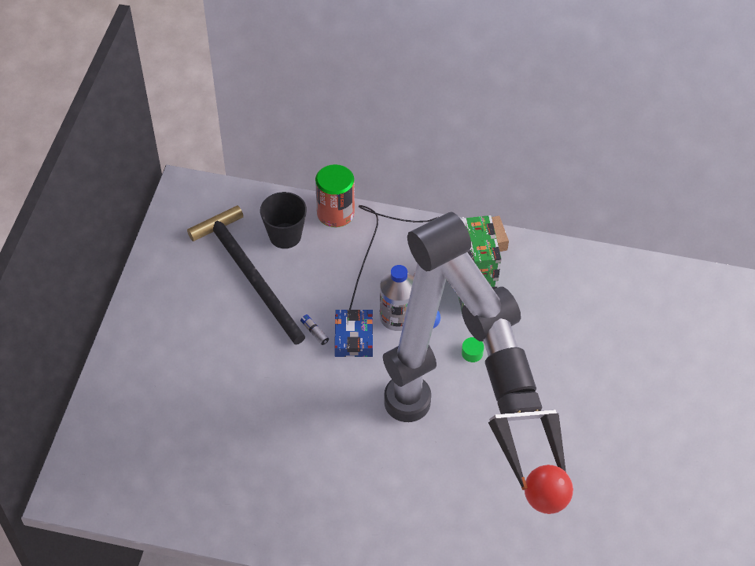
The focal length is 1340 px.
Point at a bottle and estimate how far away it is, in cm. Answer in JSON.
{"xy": [395, 297], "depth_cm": 239.6}
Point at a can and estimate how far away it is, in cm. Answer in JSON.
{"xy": [335, 195], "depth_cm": 253.0}
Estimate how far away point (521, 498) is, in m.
2.282
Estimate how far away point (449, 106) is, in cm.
288.5
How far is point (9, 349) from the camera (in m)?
2.113
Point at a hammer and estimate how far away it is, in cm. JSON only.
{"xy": [246, 266], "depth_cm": 252.9}
